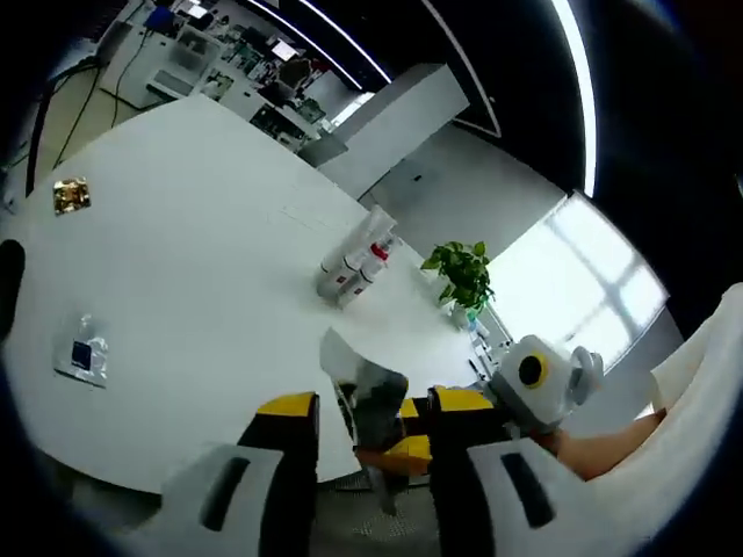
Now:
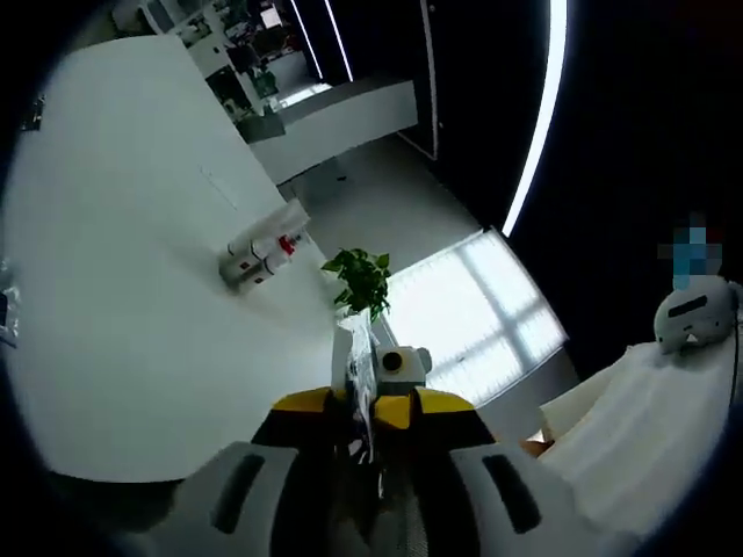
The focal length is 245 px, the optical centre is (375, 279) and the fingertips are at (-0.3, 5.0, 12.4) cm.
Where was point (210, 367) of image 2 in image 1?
[317, 381]
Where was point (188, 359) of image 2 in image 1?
[293, 377]
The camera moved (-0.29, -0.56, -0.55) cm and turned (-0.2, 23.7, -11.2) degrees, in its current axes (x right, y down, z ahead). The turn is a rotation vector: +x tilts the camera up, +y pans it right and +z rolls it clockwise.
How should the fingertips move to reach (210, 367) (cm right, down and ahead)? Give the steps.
Match in image 1: (317, 381)
Lens distortion: too large to triangulate
Depth ~ 24.9 cm
Right of the camera ~ -21.3 cm
Down from the camera ~ 11.4 cm
Offset = (right, down, depth) - fingertips = (-21.3, 11.4, 24.9) - (-0.3, 5.0, 12.4) = (-21.0, 6.4, 12.5) cm
Between the fingers? no
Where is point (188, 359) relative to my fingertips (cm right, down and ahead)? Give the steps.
Match in image 1: (293, 377)
Lens distortion: too large to triangulate
Depth ~ 21.6 cm
Right of the camera ~ -22.2 cm
Down from the camera ~ 9.5 cm
Offset = (right, down, depth) - fingertips = (-22.2, 9.5, 21.6) - (-0.3, 5.0, 12.4) = (-21.9, 4.5, 9.2) cm
Between the fingers? no
